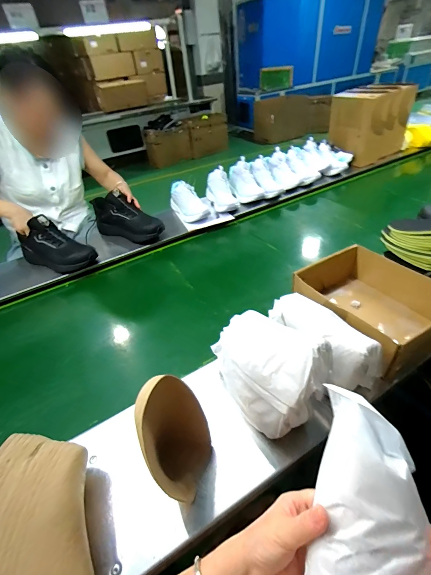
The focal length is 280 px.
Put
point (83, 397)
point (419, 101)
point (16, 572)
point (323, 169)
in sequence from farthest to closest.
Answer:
point (419, 101)
point (323, 169)
point (83, 397)
point (16, 572)

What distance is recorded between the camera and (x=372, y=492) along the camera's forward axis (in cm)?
26.6

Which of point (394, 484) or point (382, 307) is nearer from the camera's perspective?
point (394, 484)

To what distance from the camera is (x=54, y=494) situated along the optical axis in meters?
0.356

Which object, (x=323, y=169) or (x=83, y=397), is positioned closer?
(x=83, y=397)

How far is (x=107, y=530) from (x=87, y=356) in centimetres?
39.1

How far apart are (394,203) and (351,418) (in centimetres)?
106.9

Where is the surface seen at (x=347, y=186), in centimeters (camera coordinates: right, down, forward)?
(64.1, -48.8, 136.2)

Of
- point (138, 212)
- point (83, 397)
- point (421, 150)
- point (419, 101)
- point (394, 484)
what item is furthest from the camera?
point (419, 101)

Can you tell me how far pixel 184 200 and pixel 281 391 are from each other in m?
0.872

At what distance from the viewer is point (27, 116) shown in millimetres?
829

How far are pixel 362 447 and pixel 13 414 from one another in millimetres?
672

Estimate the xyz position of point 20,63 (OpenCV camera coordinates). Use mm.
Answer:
(-514, -591, 742)

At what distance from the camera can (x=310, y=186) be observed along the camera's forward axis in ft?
4.069

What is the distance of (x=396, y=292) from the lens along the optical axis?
2.142ft

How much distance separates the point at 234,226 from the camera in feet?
3.791

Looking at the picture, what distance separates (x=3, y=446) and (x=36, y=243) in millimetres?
661

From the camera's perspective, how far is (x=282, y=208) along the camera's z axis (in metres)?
1.222

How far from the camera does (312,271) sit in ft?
2.185

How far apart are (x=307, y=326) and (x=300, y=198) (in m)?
0.902

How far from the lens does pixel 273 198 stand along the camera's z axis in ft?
3.879

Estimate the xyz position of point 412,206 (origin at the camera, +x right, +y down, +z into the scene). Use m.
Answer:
(0.732, -0.301, 1.046)

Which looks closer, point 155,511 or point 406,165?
point 155,511
